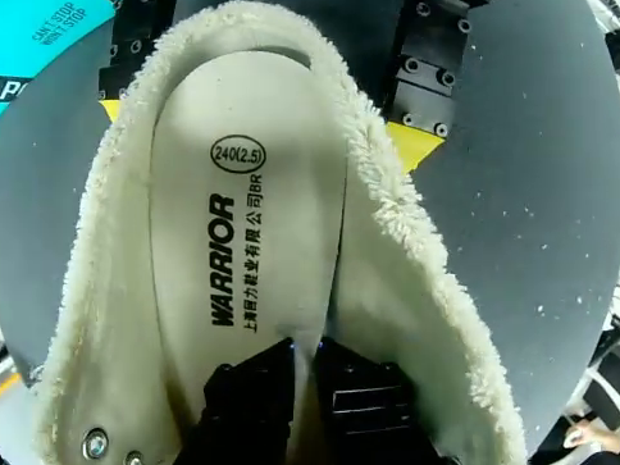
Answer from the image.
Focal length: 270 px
What's the depth to the printed insole at [236, 188]?
=> Approx. 3.2 inches.
what's the real distance pixel [185, 247] to the printed insole at [236, 188]
=> Approx. 1.1 inches.
What distance separates pixel [332, 246] from the camera?
=> Approx. 3.5 inches.
Estimate the distance from the camera to pixel [176, 94].
=> Approx. 2.8 inches.
Is pixel [292, 159] less than 2 inches from the camera? Answer yes or no.
=> No.
How far away does pixel [185, 247] sit from the point where this was shot?
=> Approx. 3.3 inches.
